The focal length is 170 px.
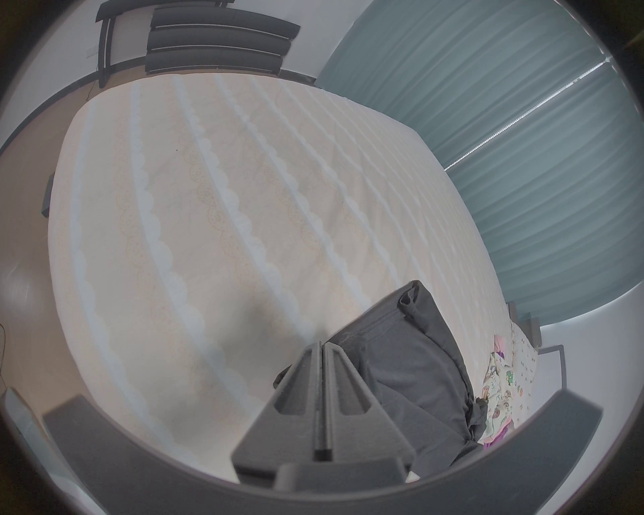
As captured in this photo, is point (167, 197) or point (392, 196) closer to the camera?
point (167, 197)

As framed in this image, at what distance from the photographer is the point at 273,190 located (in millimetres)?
185

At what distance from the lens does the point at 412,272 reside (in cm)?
26.7

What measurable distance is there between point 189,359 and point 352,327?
151mm

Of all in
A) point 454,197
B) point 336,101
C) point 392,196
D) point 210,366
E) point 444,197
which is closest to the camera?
point 210,366

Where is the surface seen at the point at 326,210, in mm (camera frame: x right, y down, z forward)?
(6, -59, 215)

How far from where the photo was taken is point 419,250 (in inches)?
11.98

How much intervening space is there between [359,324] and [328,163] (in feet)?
0.760

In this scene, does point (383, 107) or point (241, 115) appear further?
point (383, 107)

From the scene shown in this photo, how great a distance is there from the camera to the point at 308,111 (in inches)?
11.51

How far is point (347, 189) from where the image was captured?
0.822ft

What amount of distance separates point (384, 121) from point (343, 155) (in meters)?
0.508

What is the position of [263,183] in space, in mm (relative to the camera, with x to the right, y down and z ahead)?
(-65, -83, 181)

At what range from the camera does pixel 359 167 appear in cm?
29.3

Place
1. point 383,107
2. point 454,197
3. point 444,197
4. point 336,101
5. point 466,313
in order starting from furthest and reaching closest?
point 383,107, point 454,197, point 444,197, point 336,101, point 466,313

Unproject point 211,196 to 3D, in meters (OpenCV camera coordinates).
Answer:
(-0.106, -0.059, 0.146)

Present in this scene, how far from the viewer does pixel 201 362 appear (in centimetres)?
10.2

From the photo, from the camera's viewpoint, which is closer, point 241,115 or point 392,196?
point 241,115

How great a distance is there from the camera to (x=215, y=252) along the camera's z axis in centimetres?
13.5

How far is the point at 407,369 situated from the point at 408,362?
1.0 cm

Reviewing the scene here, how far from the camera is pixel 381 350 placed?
0.184 metres

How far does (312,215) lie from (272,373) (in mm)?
166

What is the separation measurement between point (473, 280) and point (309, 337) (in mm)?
594
